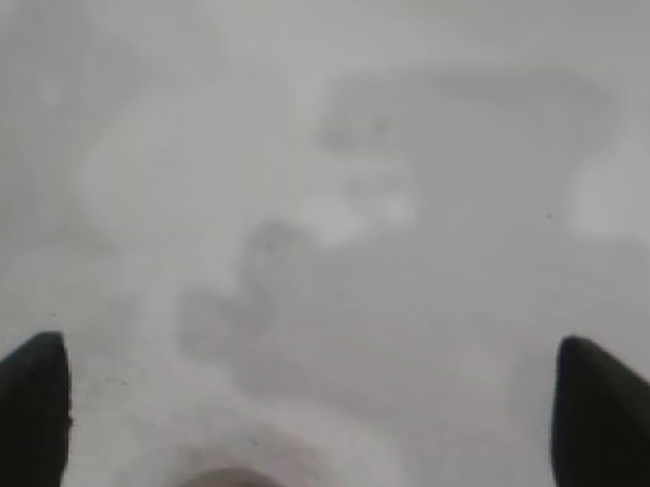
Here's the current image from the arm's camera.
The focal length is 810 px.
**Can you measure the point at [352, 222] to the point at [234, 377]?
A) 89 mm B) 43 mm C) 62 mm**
C

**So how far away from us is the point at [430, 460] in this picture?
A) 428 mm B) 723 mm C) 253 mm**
C

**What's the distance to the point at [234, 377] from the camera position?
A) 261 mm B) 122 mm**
A

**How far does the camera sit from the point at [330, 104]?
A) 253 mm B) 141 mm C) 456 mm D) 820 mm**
A

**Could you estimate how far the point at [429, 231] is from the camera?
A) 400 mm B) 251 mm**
B

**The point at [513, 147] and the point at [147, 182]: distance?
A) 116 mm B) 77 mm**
A

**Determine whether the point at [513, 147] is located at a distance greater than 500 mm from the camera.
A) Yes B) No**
B

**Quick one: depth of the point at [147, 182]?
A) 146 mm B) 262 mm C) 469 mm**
B

